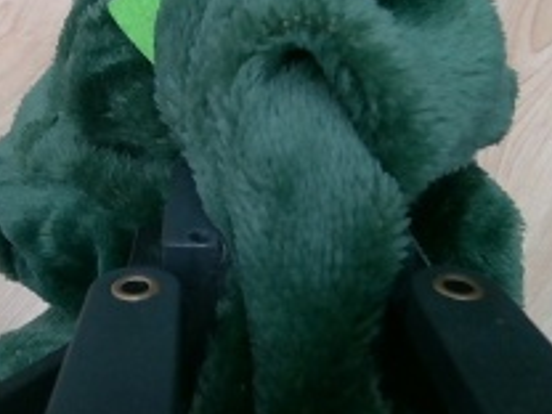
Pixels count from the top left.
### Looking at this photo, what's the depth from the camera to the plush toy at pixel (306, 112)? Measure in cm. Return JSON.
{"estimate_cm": 6.7}

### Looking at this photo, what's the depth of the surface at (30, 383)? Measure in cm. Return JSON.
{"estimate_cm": 6.8}

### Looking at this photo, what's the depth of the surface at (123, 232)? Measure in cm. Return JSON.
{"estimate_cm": 11.1}

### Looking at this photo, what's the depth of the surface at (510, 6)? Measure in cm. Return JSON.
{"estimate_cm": 33.8}

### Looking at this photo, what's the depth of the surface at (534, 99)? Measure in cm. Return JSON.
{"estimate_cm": 32.2}

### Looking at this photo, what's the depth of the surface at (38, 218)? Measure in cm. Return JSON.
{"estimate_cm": 10.9}

